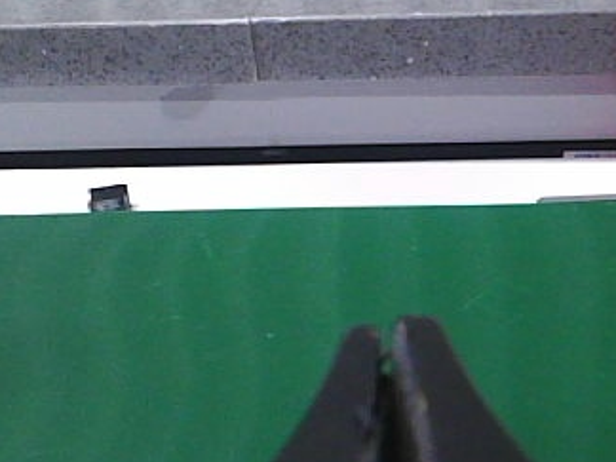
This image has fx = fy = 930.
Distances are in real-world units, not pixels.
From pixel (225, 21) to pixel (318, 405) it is 45.2 centimetres.
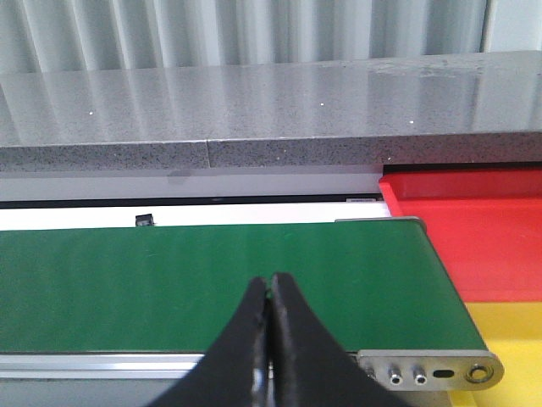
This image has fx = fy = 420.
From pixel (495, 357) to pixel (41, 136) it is 58.0 centimetres.
